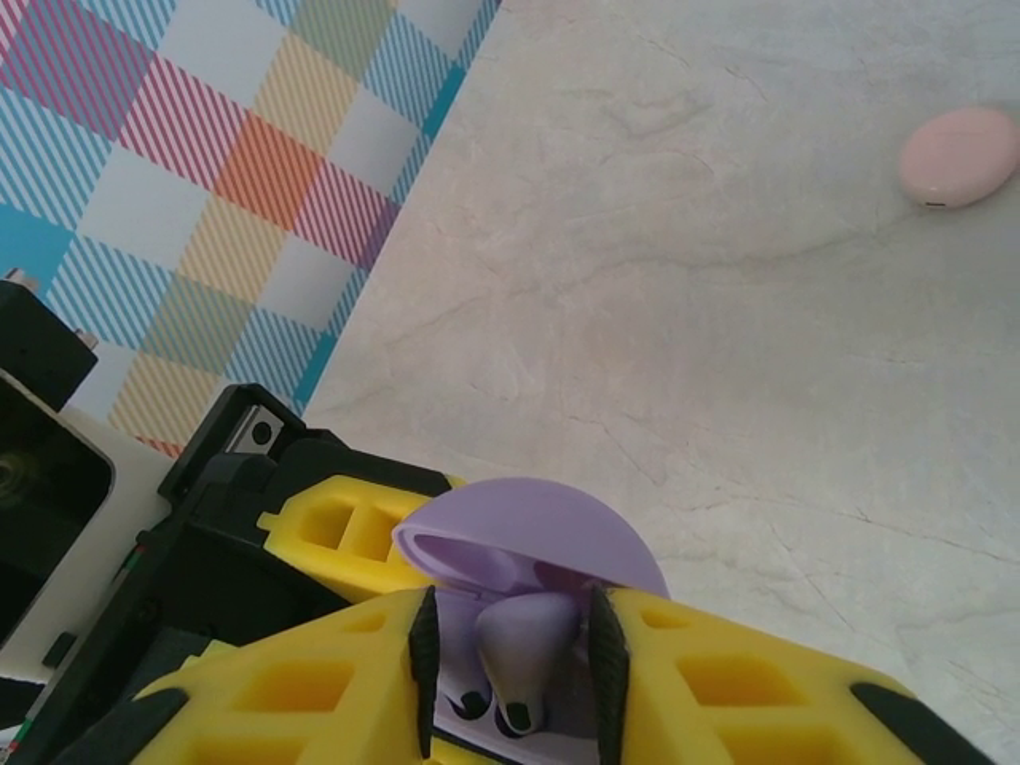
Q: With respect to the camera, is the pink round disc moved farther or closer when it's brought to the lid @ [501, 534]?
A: closer
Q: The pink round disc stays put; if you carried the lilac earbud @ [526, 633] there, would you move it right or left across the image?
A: right
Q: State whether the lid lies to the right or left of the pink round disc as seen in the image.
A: left
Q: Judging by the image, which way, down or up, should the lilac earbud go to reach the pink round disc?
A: up
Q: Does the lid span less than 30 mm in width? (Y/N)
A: Y
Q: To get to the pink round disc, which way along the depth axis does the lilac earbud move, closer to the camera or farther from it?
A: farther
